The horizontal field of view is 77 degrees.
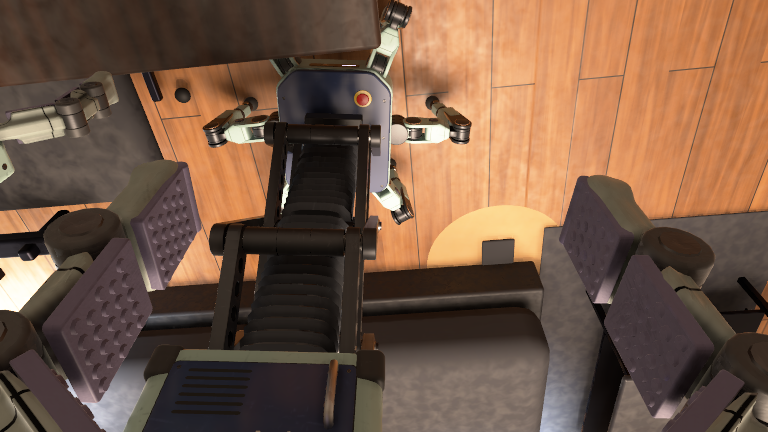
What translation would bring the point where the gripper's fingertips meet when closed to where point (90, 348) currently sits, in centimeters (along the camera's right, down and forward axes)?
(-5.5, 3.0, -4.8)

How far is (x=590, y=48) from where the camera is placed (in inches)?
59.60

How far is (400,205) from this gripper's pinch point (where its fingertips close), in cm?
141.4

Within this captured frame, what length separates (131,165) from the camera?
1118 mm

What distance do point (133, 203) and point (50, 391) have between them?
5.0 centimetres

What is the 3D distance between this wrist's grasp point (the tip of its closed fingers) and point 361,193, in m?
0.874

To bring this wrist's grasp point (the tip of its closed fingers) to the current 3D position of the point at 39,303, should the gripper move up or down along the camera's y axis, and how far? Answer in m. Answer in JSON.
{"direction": "down", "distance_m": 0.021}

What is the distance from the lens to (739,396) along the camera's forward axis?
81 mm

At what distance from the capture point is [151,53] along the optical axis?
788 millimetres

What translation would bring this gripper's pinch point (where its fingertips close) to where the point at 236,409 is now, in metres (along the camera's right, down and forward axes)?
(-0.162, 0.218, 0.396)

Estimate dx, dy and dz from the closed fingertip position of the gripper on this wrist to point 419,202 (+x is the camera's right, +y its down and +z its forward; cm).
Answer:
(13.5, -4.7, 170.6)

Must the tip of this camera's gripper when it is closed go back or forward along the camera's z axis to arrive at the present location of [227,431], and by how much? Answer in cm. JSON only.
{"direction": "forward", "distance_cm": 37.5}

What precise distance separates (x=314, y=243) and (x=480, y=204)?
1.197 metres

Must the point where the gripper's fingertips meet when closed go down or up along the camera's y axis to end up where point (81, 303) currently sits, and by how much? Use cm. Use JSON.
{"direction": "down", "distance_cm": 2.0}

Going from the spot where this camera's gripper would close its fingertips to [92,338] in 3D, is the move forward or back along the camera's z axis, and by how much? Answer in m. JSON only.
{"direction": "back", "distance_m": 0.047}

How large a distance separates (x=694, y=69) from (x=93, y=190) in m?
1.770

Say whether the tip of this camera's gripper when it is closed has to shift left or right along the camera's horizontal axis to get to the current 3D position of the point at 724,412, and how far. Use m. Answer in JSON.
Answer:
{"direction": "right", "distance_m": 0.053}

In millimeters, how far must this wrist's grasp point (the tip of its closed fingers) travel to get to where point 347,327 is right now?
583

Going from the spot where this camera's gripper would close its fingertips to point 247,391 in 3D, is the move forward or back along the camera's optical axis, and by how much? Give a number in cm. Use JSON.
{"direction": "forward", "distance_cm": 41.5}

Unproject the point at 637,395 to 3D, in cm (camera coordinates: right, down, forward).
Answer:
(88.0, 62.3, 168.9)
